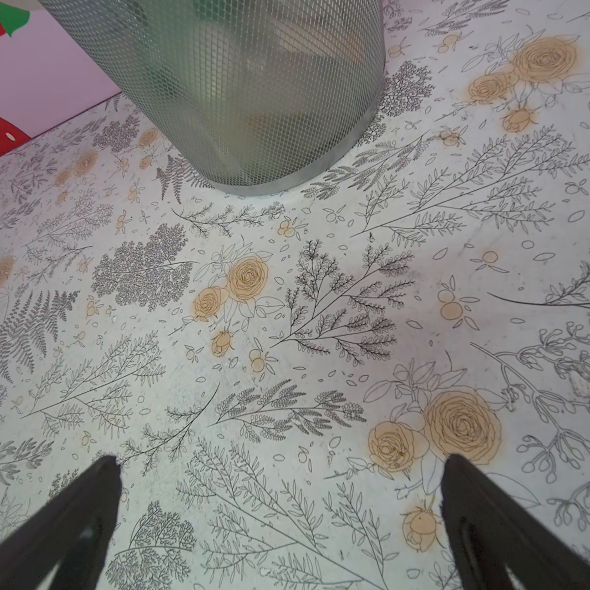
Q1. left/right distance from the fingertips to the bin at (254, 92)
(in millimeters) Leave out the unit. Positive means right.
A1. -20

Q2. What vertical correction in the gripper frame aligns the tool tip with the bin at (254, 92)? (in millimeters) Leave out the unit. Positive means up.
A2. 99

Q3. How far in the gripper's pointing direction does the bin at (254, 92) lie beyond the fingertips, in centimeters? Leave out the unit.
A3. 18.8

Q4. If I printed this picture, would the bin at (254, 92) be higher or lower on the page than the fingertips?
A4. higher

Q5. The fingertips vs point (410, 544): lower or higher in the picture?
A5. higher

